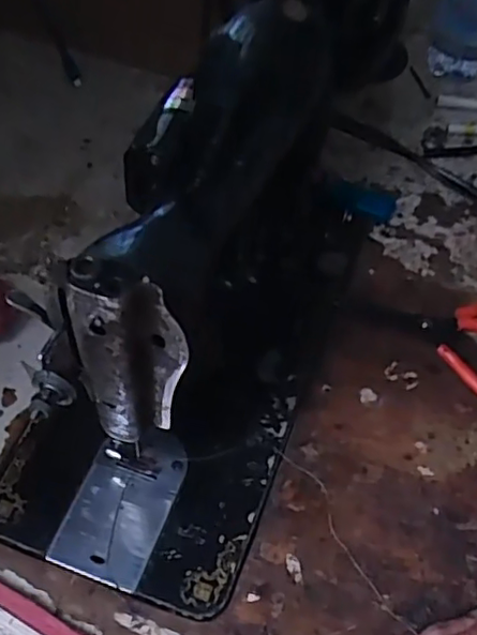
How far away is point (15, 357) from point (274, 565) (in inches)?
9.68

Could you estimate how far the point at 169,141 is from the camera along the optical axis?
48.1 cm

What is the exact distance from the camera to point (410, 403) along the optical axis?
48.4cm

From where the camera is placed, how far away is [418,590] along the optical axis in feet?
1.296

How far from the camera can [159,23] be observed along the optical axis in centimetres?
63.5

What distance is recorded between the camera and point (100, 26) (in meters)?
0.656

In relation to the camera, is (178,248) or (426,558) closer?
(426,558)

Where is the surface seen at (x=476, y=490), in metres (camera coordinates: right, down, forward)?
(0.161, 0.121, 0.441)

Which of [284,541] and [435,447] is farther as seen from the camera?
[435,447]

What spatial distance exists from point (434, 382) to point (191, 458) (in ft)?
0.632

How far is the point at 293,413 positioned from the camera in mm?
470

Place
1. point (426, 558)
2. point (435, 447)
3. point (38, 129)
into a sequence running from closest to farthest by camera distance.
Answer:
point (426, 558), point (435, 447), point (38, 129)

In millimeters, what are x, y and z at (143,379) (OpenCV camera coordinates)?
(-51, 35, 336)

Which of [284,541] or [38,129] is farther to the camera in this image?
[38,129]

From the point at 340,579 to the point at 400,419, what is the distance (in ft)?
0.426

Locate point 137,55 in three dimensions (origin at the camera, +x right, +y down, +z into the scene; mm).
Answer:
(-100, -243, 667)

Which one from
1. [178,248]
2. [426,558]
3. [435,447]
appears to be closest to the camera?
[426,558]

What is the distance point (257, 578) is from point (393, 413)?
6.29 inches

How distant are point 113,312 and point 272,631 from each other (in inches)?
8.96

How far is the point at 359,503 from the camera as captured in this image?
1.412ft

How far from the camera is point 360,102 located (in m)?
0.673

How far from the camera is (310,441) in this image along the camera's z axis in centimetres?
45.9

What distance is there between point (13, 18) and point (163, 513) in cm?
52.9
